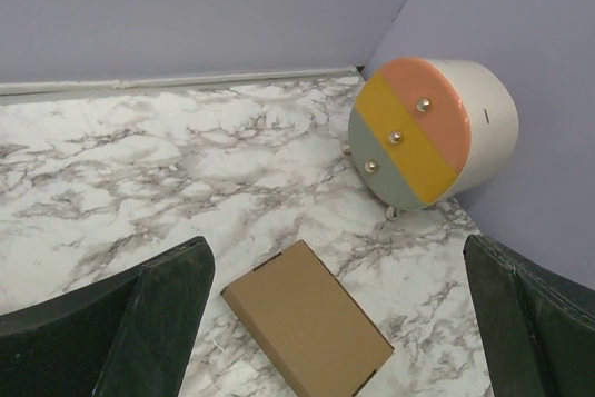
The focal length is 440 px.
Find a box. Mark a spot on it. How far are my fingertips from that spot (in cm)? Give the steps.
Where the fingertips would meet: at (338, 244), depth: about 14.9 cm
Box: at (315, 334), depth: about 54.3 cm
Forward = object depth - fingertip depth = 54.3 - 14.9 = 39.4 cm
Right of the fingertips: about -4.9 cm
Down from the fingertips: about 16.1 cm
Straight-line distance = sqrt(forward^2 + right^2 + down^2) = sqrt(39.4^2 + (-4.9)^2 + 16.1^2) = 42.8 cm
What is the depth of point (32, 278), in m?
0.457
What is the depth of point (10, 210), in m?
0.483
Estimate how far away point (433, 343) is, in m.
0.668
